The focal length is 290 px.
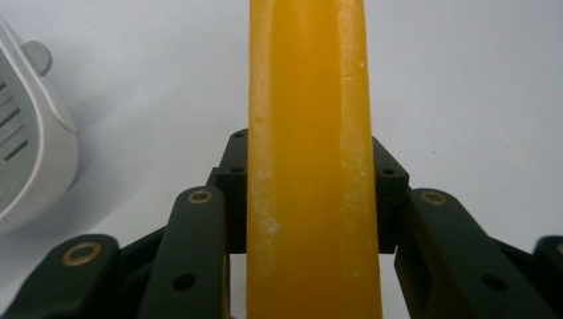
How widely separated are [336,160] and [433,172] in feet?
0.455

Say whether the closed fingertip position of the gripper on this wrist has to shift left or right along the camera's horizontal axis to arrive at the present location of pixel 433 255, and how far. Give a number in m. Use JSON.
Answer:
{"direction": "right", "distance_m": 0.027}

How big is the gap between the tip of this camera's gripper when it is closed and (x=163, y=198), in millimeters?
102

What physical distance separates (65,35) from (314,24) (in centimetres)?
20.0

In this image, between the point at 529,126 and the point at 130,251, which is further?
the point at 529,126

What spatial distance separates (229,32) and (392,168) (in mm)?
164

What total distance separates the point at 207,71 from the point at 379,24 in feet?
0.418

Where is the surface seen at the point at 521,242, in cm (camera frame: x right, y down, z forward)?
(14.7, 5.1, 17.6)

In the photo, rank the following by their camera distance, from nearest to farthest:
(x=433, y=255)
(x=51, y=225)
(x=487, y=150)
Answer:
(x=433, y=255)
(x=51, y=225)
(x=487, y=150)

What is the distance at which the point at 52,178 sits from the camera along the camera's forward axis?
0.132 meters

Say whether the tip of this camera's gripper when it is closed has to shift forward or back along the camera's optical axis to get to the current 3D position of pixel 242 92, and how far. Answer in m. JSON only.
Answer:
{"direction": "forward", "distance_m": 0.083}

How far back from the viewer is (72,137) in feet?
0.471

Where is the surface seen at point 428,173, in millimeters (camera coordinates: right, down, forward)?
(94, 9, 184)

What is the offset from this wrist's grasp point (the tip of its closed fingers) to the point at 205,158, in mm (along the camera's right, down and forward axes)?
(-52, 4, 71)

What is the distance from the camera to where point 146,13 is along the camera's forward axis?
0.201 meters

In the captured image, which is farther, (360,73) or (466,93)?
(466,93)

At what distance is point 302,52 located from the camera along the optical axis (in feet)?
0.251

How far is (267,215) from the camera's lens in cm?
7.2

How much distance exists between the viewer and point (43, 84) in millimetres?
135

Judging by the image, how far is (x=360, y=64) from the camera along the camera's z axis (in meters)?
0.078

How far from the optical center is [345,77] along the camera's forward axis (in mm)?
77

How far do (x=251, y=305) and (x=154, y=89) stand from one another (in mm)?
163

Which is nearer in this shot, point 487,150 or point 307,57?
point 307,57

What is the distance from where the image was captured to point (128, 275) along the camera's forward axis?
66mm

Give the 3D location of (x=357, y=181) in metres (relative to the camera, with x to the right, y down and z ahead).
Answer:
(0.019, 0.005, 0.073)

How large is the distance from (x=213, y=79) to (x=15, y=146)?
110 millimetres

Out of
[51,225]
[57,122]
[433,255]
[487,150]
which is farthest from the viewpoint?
[487,150]
